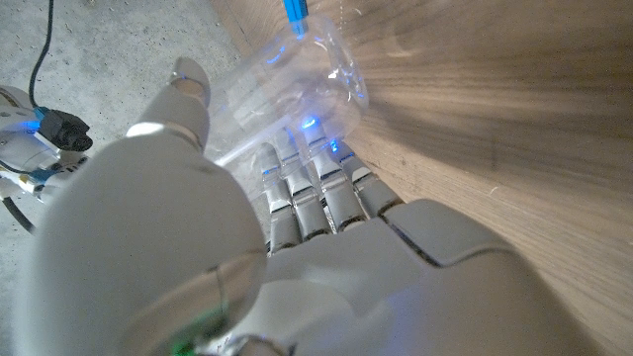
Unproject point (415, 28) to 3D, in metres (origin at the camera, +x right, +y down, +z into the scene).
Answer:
(0.059, -0.081, 0.125)

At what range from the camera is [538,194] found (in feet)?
0.40

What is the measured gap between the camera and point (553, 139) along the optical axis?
99 millimetres

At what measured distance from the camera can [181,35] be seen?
0.66 m

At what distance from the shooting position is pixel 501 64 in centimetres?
9.9

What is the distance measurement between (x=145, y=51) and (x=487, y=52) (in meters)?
0.84

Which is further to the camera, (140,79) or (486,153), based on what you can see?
(140,79)

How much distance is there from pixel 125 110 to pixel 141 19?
242 millimetres

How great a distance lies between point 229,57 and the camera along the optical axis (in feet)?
2.40

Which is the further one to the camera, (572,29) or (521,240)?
(521,240)

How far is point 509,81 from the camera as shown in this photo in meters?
0.10

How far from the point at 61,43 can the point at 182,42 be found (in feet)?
0.92

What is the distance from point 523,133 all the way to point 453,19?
6.2 cm

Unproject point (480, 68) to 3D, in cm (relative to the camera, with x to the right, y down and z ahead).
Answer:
(8.3, -5.2, 10.8)

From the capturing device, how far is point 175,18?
0.64m

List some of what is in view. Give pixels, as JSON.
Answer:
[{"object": "bottle", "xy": [288, 83]}]

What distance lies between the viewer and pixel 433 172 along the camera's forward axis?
192 mm

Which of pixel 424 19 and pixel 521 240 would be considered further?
pixel 521 240
